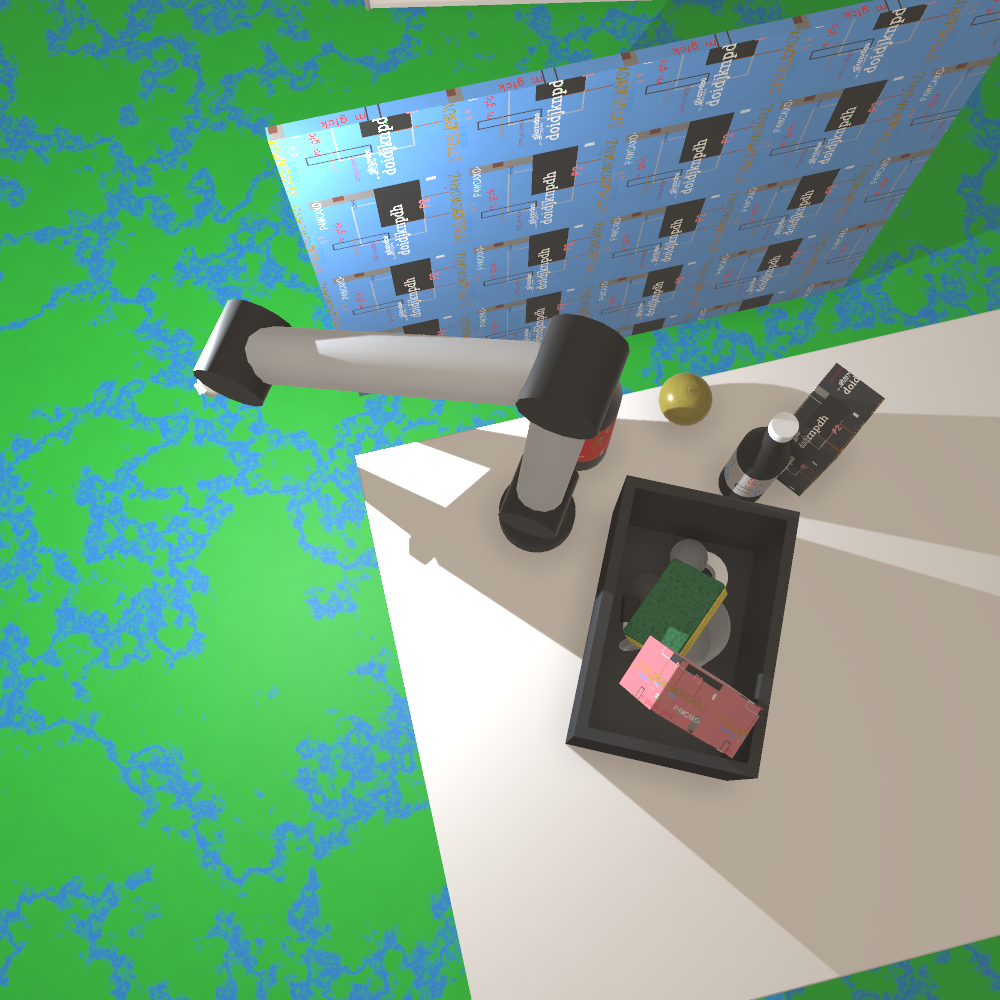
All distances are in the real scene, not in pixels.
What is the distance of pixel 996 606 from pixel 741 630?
326mm

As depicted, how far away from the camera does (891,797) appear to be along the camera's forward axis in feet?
4.338

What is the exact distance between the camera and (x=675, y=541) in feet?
4.605

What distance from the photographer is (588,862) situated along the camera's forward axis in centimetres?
130.4

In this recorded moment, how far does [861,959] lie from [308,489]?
128.6 cm

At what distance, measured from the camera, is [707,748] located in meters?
1.335

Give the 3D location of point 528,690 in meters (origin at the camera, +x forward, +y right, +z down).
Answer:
(1.358, 0.035, 0.236)

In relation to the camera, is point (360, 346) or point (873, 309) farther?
point (873, 309)

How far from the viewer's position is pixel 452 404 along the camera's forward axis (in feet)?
7.111

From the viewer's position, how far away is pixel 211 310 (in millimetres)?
2223

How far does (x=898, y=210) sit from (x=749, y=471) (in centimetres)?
125.3

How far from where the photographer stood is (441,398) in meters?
0.986

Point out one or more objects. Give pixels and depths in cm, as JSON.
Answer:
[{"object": "bottle", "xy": [759, 459], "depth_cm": 126.8}, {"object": "ball", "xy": [690, 553], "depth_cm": 133.1}]

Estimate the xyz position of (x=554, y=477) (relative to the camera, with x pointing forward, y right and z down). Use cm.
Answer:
(113.4, 5.6, -2.3)

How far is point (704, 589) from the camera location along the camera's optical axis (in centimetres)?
123.0

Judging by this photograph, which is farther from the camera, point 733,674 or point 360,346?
point 733,674

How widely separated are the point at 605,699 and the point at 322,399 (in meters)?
1.051

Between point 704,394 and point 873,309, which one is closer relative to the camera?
point 704,394
